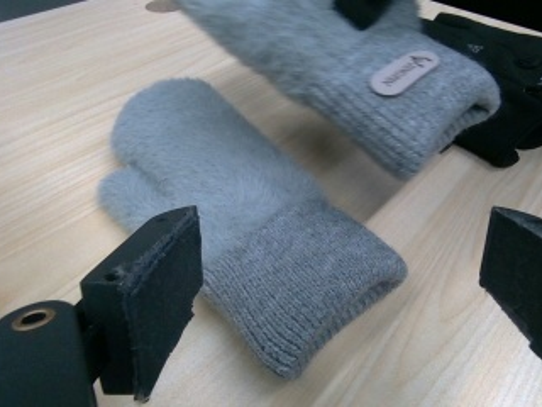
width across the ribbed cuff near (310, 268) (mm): 76
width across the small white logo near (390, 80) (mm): 16
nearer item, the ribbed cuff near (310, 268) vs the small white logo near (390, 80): ribbed cuff
